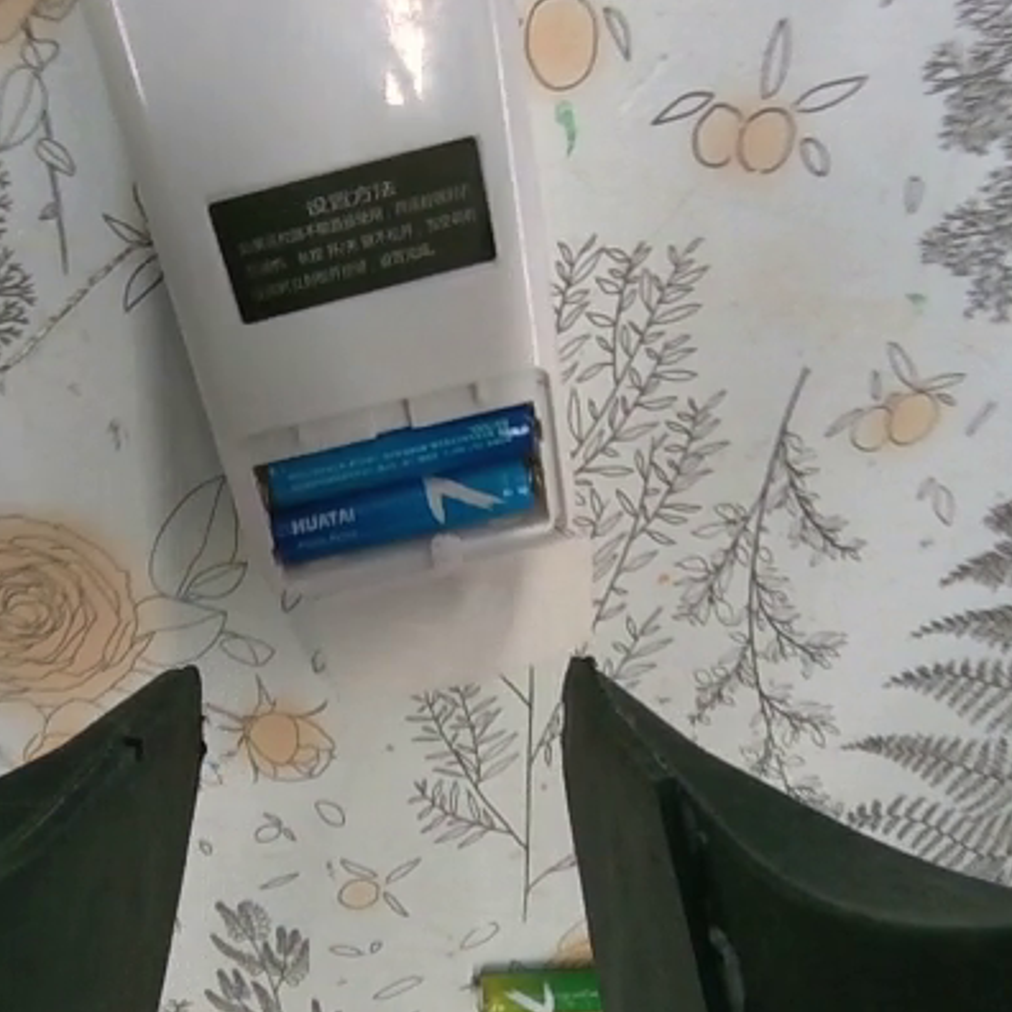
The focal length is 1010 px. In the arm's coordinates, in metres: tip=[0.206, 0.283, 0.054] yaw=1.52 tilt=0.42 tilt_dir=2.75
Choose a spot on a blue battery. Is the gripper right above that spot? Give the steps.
Blue battery: pixel (410, 453)
Going straight down, the gripper lands at: (363, 607)
Gap right in the image ≈ 0.008 m
Gap up in the image ≈ 0.028 m
Image right, in the arm's axes = (cos(yaw), sin(yaw)) = (cos(1.52), sin(1.52)) = (0.051, 0.999)
Image up, in the arm's axes = (-sin(yaw), cos(yaw)) = (-0.999, 0.051)
Move = gap right × image right + gap up × image up = 0.008 × (0.051, 0.999) + 0.028 × (-0.999, 0.051) = (-0.028, 0.009) m
Goal = tip + move = (0.206, 0.283) + (-0.028, 0.009) = (0.178, 0.292) m
Distance to move = √((-0.028)² + 0.009²) = 0.029 m
Lined up (within 0.02 m)? 0.029 ≥ 0.02, so no
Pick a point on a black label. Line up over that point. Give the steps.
Black label: pixel (382, 223)
Going straight down, the gripper lands at: (363, 607)
Gap right in the image ≈ 0.004 m
Gap up in the image ≈ 0.063 m
Image right, in the arm's axes = (cos(yaw), sin(yaw)) = (cos(1.52), sin(1.52)) = (0.051, 0.999)
Image up, in the arm's axes = (-sin(yaw), cos(yaw)) = (-0.999, 0.051)
Move = gap right × image right + gap up × image up = 0.004 × (0.051, 0.999) + 0.063 × (-0.999, 0.051) = (-0.063, 0.007) m
Goal = tip + move = (0.206, 0.283) + (-0.063, 0.007) = (0.143, 0.290) m
Distance to move = √((-0.063)² + 0.007²) = 0.063 m
Lined up before the move (within 0.02 m)? 0.063 ≥ 0.02, so no
